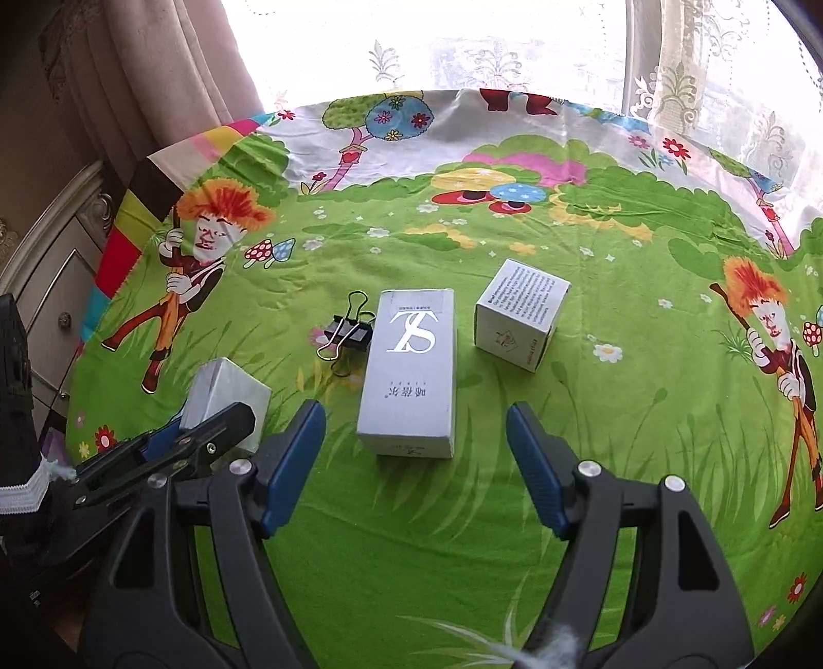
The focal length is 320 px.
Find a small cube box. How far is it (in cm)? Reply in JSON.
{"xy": [520, 321], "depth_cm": 14.7}
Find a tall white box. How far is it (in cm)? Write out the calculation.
Location: (411, 372)
Opposite edges: (366, 371), (455, 373)
Span in pixels = sqrt((455 - 366)**2 + (373 - 371)**2) = 89 px
Real span ~ 4.2 cm
Depth = focal length * real span / span in pixels = 320 * 4.2 / 89 = 15.1 cm
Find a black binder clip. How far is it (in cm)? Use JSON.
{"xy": [347, 332], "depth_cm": 18.7}
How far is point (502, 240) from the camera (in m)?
0.244
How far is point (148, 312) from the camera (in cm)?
24.7
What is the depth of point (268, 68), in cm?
37.1
